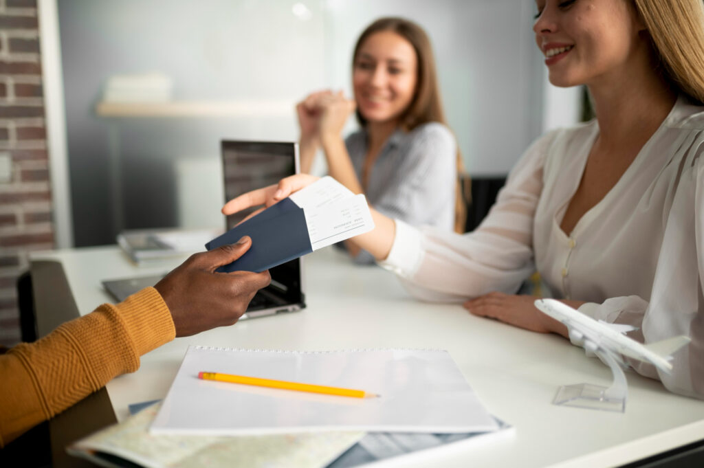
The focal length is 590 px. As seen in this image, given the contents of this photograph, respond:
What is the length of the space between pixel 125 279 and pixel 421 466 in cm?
85

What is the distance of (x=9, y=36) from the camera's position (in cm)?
221

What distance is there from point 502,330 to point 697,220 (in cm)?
32

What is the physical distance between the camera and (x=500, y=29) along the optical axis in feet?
10.7

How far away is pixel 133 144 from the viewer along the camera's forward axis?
2510mm

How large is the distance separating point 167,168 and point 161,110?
245 millimetres

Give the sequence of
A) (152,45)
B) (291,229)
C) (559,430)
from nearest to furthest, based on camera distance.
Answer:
(559,430) < (291,229) < (152,45)

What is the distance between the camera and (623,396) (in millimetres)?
645

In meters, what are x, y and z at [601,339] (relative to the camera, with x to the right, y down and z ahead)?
(0.27, 0.12, 0.65)

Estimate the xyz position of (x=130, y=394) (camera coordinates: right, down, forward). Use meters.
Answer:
(-0.25, 0.18, 0.67)

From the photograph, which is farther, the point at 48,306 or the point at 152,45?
the point at 152,45

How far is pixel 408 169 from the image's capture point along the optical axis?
1699 millimetres

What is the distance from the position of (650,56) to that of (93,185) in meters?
2.17

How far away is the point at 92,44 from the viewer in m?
2.38

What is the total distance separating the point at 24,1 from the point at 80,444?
2.25 meters

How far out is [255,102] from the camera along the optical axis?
272 centimetres

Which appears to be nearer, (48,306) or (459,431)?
(459,431)

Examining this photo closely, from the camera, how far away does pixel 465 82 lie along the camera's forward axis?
324 centimetres

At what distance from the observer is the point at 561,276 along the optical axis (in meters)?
1.01

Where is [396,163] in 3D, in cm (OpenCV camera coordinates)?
(14, -22, 184)

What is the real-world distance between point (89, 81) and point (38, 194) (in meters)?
0.49

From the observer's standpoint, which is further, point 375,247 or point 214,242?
point 375,247

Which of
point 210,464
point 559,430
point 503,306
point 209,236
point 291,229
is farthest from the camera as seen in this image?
point 209,236
